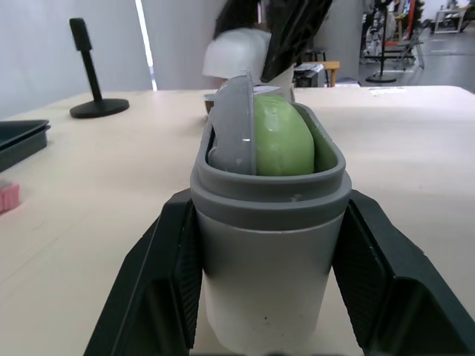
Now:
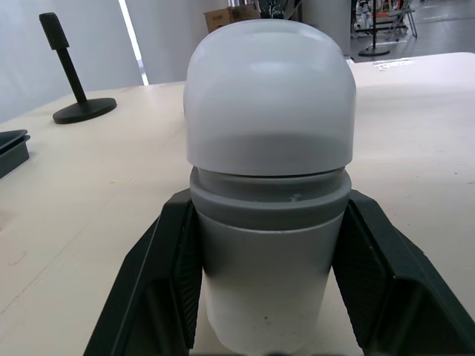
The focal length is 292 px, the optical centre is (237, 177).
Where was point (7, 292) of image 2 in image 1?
[28, 251]
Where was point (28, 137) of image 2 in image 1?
[49, 127]
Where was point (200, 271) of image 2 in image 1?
on the gripper
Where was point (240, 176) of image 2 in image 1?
moved
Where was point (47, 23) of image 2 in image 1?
[76, 27]
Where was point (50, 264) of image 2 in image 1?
[64, 232]
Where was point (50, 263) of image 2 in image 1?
[64, 232]
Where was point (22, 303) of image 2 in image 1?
[41, 259]
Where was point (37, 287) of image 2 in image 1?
[53, 249]
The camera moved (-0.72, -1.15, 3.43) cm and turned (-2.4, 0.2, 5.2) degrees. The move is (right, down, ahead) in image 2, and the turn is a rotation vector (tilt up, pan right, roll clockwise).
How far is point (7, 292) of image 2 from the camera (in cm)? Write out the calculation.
Match in image 1: (28, 251)
Lens distortion: too large to triangulate
Estimated depth: about 17.0 cm
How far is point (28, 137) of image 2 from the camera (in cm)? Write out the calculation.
Match in image 1: (49, 127)
Lens distortion: small
With the camera's turn undone = (49, 127) rotated by (2.4, -0.2, -5.2) degrees = (42, 132)
Disparity in x = 42 - 28 = 14 px
Pixels from centre = 42 - 237 = -195 px
Depth = (focal length * move right - pixels from centre * move ahead) / disparity = (292 * (-0.72) - (-195) * 3.43) / 14 = (-210.24 - (-668.85)) / 14 = 458.61 / 14 = 32.8 cm
